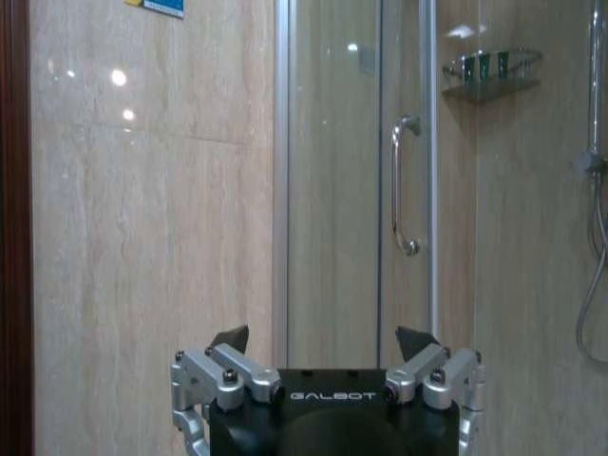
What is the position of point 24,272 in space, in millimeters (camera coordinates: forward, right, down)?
(589, -533, 58)

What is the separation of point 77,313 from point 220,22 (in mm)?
589

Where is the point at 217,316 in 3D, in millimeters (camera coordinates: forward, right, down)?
(767, -218, 157)

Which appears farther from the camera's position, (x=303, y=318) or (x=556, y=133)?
(x=556, y=133)

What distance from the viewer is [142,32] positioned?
2.253ft

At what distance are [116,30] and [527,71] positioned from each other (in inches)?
47.82

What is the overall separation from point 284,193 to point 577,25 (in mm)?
963

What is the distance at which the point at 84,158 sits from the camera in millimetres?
643

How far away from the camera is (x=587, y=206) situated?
902 mm

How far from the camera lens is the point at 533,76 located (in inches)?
40.69

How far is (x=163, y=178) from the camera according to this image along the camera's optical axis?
709 millimetres

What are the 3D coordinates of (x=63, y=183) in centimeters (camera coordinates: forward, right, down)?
(62.9, -49.2, -7.3)

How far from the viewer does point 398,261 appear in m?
0.48

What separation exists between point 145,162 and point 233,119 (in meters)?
0.22

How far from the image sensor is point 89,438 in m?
0.66

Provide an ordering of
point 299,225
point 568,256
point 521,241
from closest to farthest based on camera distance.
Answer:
point 299,225, point 568,256, point 521,241

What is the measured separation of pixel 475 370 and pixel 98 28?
80.8cm

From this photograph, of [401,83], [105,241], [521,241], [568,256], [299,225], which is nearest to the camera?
[401,83]

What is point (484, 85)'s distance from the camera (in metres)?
1.11

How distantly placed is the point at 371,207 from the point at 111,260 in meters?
0.55

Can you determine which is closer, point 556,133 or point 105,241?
point 105,241

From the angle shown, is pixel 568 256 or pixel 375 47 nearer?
pixel 375 47

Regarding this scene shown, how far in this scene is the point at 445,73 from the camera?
111.2 cm
